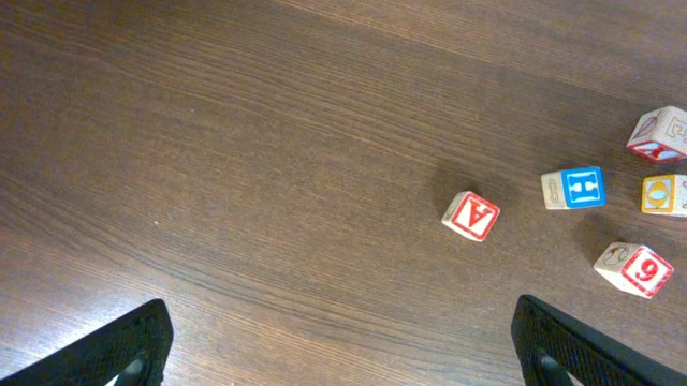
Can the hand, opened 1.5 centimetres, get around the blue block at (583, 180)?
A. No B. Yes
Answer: A.
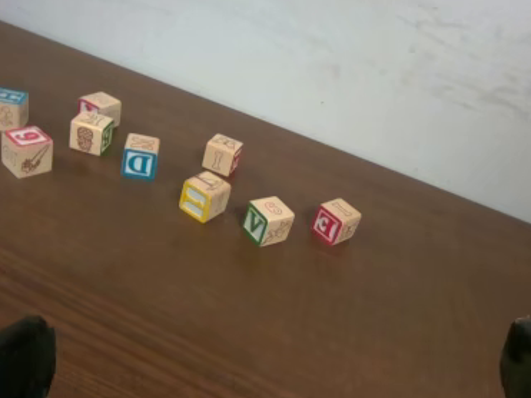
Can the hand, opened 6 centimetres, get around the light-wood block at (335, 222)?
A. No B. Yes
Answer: B.
